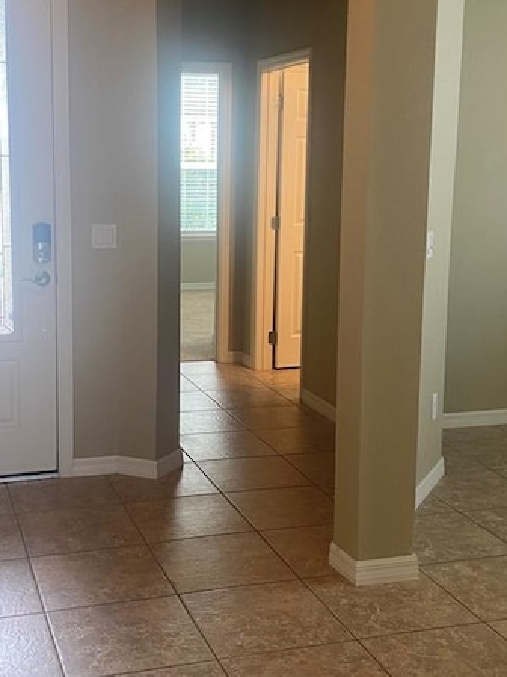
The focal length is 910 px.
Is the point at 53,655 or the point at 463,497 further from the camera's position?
the point at 463,497

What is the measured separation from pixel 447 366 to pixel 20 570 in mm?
2724

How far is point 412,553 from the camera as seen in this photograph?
131 inches

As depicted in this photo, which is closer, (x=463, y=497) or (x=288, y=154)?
(x=463, y=497)

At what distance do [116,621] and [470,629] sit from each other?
44.0 inches

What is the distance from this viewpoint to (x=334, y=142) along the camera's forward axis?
4960 millimetres

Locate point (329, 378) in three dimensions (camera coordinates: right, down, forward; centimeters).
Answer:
(43, 22, 522)

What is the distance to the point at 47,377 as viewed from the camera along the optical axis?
13.3 feet

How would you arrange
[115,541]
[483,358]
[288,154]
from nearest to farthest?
[115,541], [483,358], [288,154]

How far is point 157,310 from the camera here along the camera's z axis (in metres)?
4.08

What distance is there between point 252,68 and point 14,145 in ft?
8.68

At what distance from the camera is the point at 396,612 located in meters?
3.06

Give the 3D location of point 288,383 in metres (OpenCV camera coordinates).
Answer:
(0.23, 0.29, 6.09)

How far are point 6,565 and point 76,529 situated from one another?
15.1 inches

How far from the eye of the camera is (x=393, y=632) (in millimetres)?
2931

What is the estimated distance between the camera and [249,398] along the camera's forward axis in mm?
5655

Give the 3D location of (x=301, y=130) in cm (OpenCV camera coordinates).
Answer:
(32, -140, 605)

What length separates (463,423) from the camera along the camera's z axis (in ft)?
16.9

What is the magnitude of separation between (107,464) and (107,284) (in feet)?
2.76

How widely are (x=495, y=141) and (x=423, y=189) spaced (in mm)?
2072

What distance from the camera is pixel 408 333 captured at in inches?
123

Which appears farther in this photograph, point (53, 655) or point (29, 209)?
point (29, 209)

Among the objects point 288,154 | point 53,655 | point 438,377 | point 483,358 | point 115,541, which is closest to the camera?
point 53,655
